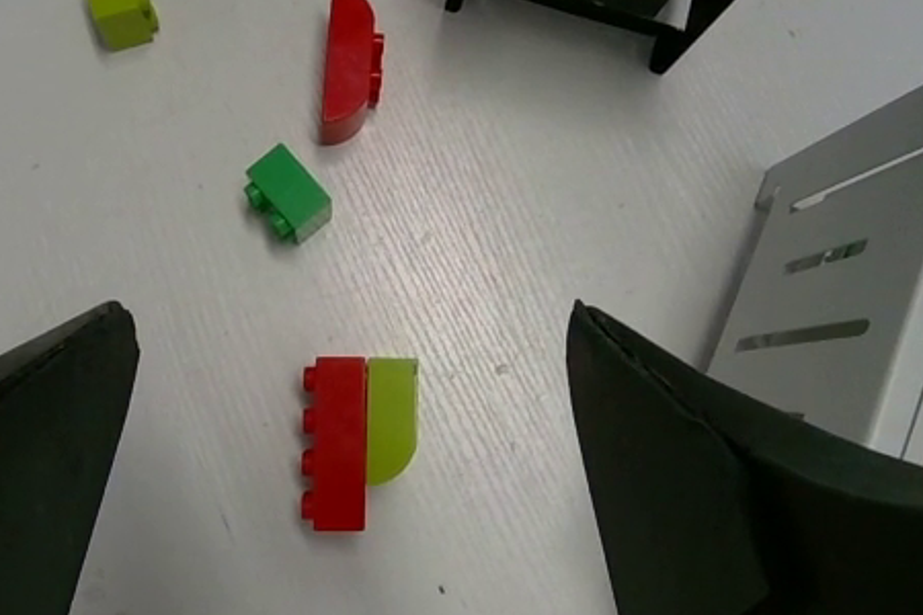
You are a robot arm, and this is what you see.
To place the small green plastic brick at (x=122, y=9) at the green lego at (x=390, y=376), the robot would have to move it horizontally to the right in the image.
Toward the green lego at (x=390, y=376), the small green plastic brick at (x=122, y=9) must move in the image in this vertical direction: down.
